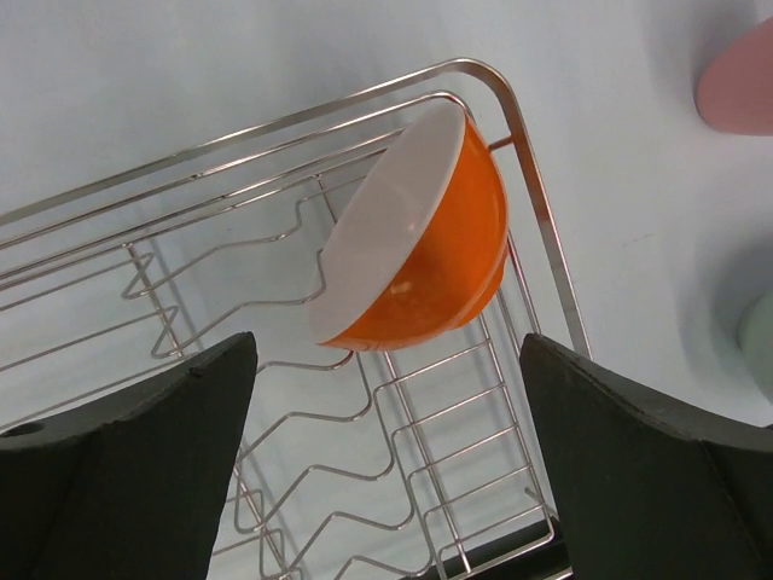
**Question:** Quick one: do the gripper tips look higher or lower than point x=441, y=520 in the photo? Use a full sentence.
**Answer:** In the photo, the gripper tips appear higher than point x=441, y=520.

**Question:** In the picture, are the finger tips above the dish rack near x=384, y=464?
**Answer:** Yes.

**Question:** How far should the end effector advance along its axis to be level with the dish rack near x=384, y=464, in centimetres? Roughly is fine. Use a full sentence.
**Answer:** Along where the gripper points, the separation between its tips and the dish rack is 3 centimetres.

